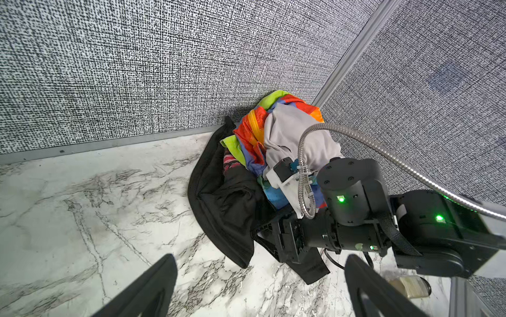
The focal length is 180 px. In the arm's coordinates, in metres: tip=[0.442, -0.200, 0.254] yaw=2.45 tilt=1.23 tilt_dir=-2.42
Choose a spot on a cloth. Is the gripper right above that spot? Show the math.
Cloth: at (227, 208)
Going straight down, the gripper lands at: (193, 309)
Gap right in the picture ≈ 0.024 m
Gap up in the picture ≈ 0.137 m
Picture right, in the arm's axes = (cos(yaw), sin(yaw)) = (cos(2.45), sin(2.45)) = (-0.770, 0.638)
Picture up, in the arm's axes = (-sin(yaw), cos(yaw)) = (-0.638, -0.770)
Move = gap right × picture right + gap up × picture up = 0.024 × (-0.770, 0.638) + 0.137 × (-0.638, -0.770) = (-0.106, -0.090) m
New position = tip + move = (0.442, -0.200) + (-0.106, -0.090) = (0.336, -0.290) m
Distance to move = √((-0.106)² + (-0.090)²) = 0.139 m
Lined up (within 0.02 m)? 0.139 ≥ 0.02, so no
